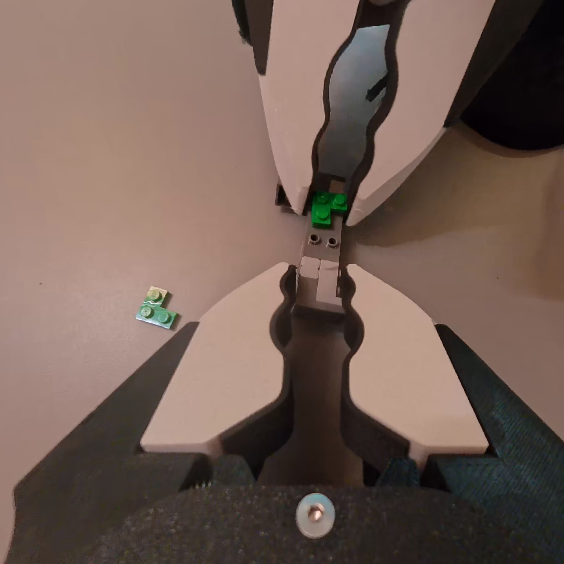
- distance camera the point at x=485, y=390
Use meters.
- About 0.069 meters from the camera.
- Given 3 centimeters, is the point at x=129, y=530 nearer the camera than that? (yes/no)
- no
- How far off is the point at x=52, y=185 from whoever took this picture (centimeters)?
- Its depth is about 18.0 centimeters.
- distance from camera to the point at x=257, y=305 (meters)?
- Looks like 0.102 meters.
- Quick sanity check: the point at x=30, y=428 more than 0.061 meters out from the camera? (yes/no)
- yes
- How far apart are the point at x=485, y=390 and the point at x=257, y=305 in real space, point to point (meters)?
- ~0.065 meters
